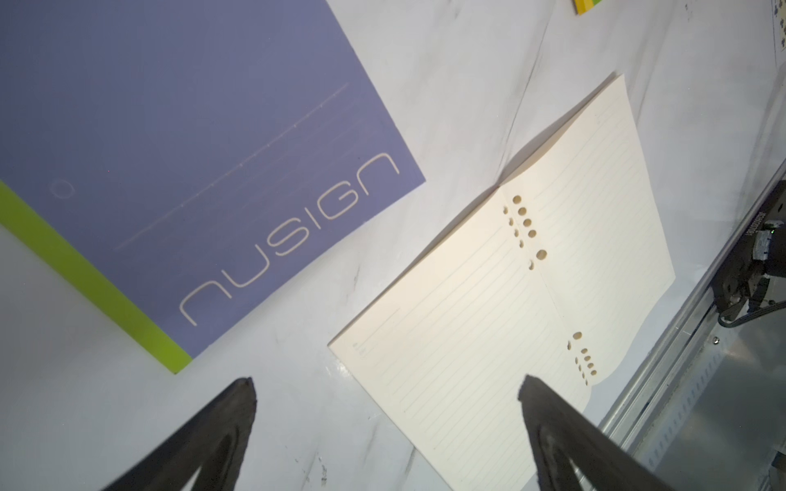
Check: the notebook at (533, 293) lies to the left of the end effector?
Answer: nope
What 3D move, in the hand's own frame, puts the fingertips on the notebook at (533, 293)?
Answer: right 11.1 cm; down 4.2 cm; forward 10.9 cm
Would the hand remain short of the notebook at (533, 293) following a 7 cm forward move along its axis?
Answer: yep
